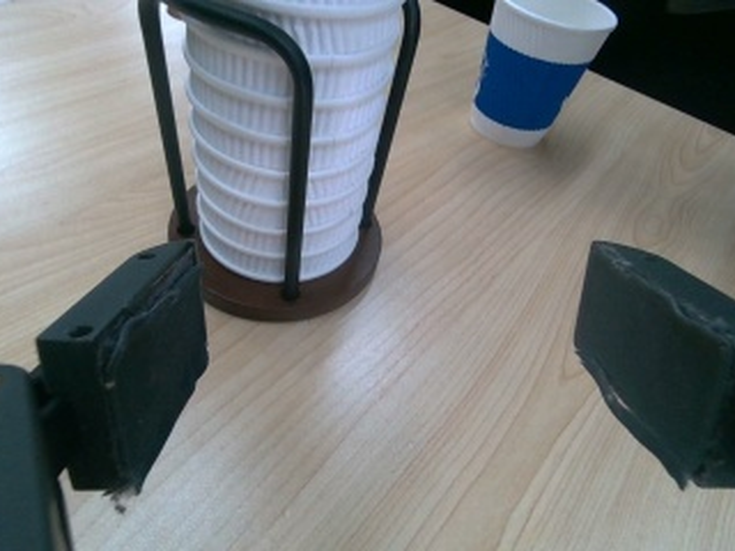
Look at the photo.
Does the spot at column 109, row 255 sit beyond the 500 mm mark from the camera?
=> No
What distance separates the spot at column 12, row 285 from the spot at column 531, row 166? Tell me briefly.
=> Roughly 322 mm in a straight line.
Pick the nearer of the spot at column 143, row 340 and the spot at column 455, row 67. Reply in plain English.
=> The spot at column 143, row 340, by the look of it.
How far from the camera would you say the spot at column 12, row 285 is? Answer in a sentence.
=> I'd say 220 mm.
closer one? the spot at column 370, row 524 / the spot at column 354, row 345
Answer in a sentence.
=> The spot at column 370, row 524 is in front.
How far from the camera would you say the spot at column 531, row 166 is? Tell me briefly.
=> Close to 361 mm.
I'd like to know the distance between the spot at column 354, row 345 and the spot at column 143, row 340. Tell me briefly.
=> roughly 156 mm
